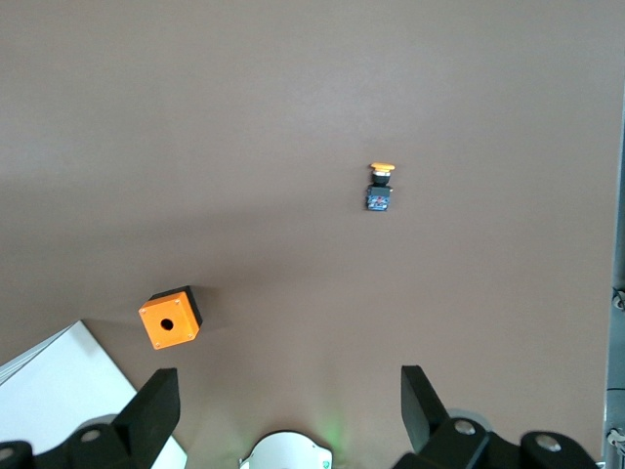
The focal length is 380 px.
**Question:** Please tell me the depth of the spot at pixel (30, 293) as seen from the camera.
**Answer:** about 66.6 centimeters

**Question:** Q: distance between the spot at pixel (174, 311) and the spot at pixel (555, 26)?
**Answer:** about 77.3 centimeters

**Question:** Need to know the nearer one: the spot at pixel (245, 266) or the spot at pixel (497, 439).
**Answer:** the spot at pixel (497, 439)

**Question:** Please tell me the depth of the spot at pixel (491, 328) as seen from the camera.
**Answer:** about 73.0 centimeters

